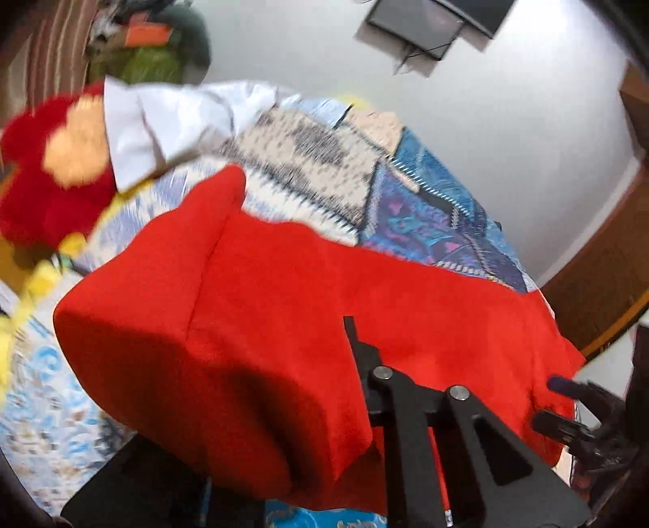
Question: What's the camera depth reading for pixel 188,166? Use centimetres. Roughly is fine. Number only.
Answer: 25

Question: What's the distance from my viewpoint to pixel 522,290? Use centimetres. Roughly is fine. Number only.
Answer: 42

Question: Need the farther of pixel 395,231 and pixel 531,245 from the camera.
Answer: pixel 531,245

Question: Looking at this photo, would you say pixel 413,214 is nearer to the camera than pixel 518,245?
Answer: Yes.

